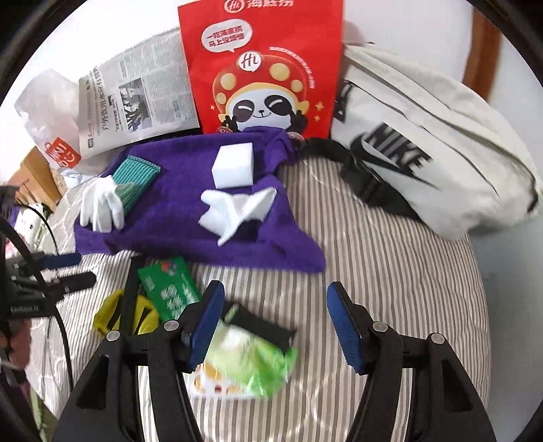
Prompt: Camera distance of the surface at (149, 173)? Tell me briefly.
Response: Around 0.293 m.

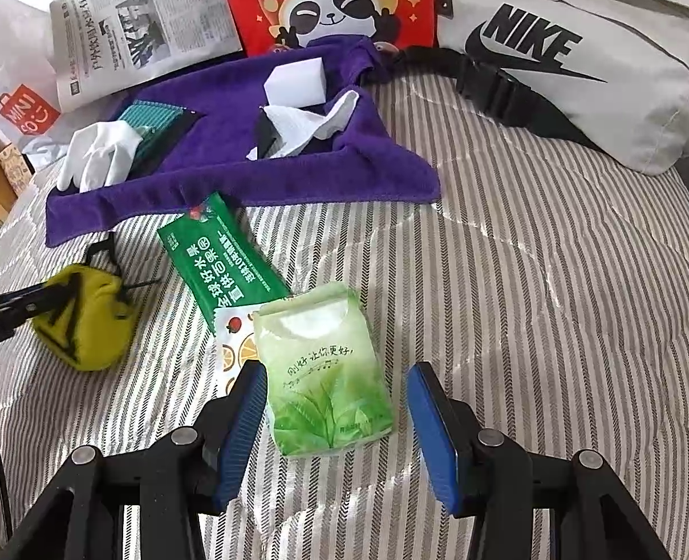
Prompt: Camera distance of the surface at (393, 404)? Tell me briefly.
Response: Around 0.166 m.

